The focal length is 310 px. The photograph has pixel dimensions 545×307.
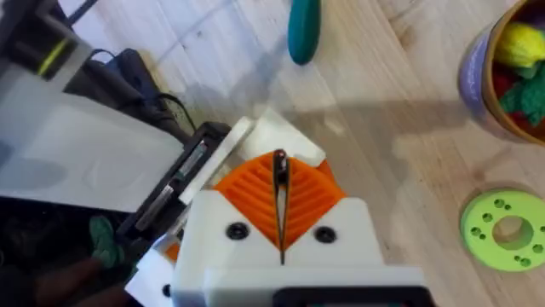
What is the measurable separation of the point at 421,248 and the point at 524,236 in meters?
0.103

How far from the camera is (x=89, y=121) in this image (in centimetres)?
14.5

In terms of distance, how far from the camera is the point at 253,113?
1.295 ft

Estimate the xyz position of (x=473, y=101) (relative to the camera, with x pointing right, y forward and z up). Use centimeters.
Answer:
(19.2, 30.1, 4.6)

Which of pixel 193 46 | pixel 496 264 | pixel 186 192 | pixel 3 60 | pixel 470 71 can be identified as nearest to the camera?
pixel 3 60

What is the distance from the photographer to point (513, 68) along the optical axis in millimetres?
256

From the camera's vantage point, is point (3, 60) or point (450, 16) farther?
point (450, 16)

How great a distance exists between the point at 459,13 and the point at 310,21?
0.526ft

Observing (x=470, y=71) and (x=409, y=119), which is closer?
(x=470, y=71)

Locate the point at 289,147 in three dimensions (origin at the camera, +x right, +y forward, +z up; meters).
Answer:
(0.009, 0.212, 0.001)

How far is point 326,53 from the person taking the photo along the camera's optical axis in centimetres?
36.8

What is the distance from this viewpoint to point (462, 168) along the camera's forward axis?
34.8cm

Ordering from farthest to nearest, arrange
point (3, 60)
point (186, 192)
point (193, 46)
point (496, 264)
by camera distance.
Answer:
point (193, 46), point (496, 264), point (186, 192), point (3, 60)

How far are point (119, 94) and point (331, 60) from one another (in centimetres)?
24.3

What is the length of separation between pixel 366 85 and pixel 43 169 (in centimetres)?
31.6

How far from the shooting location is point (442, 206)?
357 mm

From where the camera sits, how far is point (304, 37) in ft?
1.121

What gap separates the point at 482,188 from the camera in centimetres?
34.6

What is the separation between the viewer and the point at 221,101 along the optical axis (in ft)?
1.318

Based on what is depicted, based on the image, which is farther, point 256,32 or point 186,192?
point 256,32

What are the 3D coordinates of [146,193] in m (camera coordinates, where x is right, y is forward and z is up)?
(-0.083, 0.201, -0.028)

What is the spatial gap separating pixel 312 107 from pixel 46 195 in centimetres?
28.5
